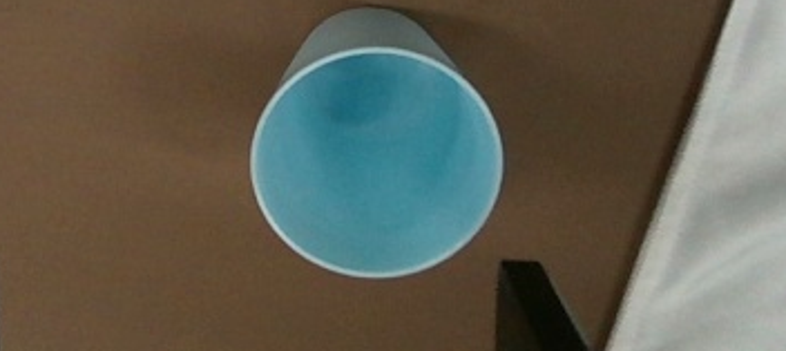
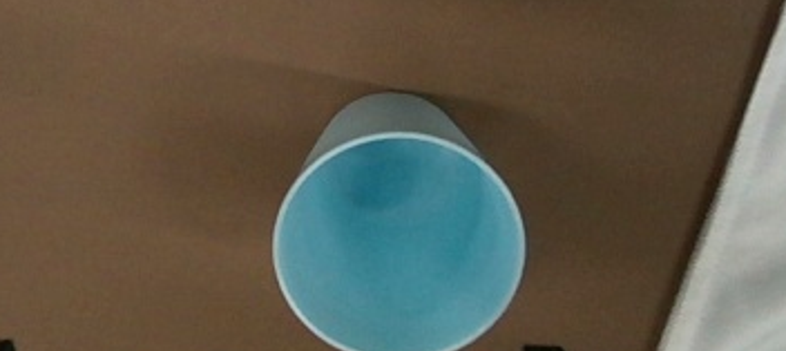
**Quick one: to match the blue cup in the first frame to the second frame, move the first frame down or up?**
down

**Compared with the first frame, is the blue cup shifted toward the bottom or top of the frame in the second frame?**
bottom

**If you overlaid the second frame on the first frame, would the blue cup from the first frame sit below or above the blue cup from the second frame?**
above

